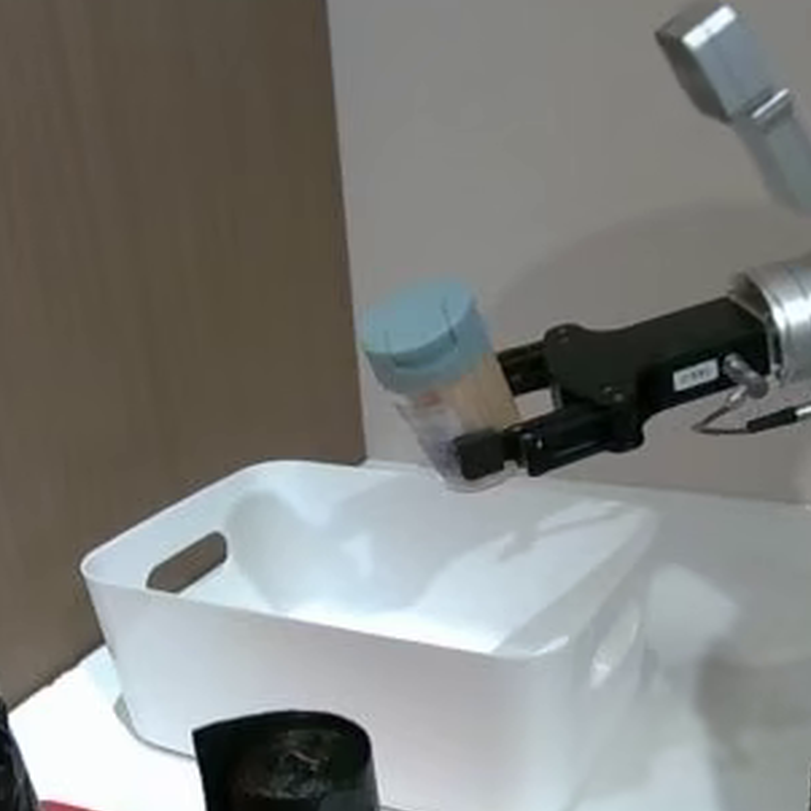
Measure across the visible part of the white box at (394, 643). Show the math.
Actual span ≈ 31.1 cm
Endpoints: (99, 613), (640, 668)
Apparent span = √((640 - 99)² + (668 - 613)²) = 544 px
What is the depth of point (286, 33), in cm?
87.9
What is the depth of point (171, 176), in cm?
76.0
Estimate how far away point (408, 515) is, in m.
0.727
